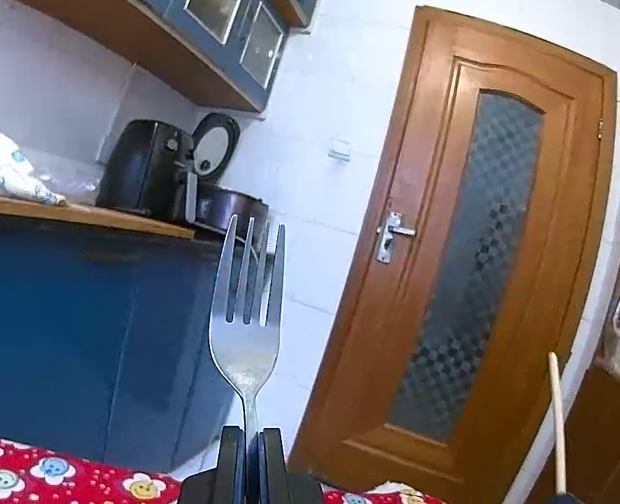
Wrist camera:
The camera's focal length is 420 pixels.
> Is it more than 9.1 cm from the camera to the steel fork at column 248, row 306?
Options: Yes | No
Yes
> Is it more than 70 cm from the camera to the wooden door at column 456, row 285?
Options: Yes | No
Yes
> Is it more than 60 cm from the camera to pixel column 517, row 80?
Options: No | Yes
Yes
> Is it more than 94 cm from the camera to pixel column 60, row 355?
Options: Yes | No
No
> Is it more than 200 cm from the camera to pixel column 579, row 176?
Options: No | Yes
No
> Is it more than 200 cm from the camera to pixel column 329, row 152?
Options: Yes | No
No
